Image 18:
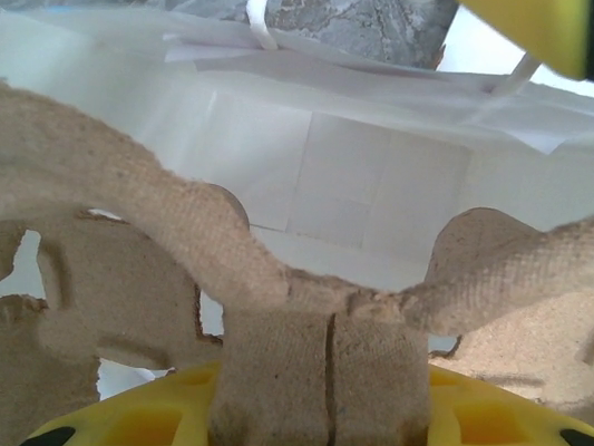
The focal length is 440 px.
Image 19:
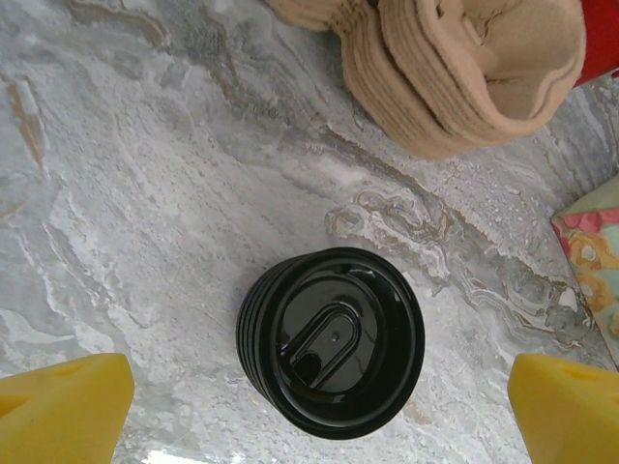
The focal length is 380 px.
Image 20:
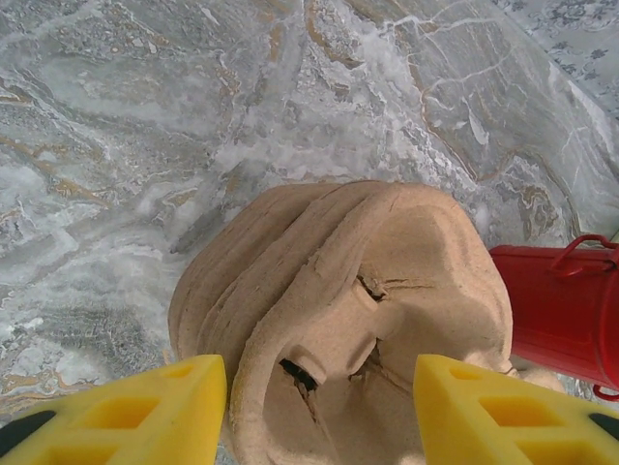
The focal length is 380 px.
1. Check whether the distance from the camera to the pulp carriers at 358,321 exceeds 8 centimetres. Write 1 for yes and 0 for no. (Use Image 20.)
1
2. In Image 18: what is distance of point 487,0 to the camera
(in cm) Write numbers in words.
Nine centimetres
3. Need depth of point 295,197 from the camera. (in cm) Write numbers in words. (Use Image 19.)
Twenty-five centimetres
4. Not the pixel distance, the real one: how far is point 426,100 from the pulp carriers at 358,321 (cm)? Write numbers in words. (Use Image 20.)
Twenty centimetres
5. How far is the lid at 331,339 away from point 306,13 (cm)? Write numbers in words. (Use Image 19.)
Eighteen centimetres
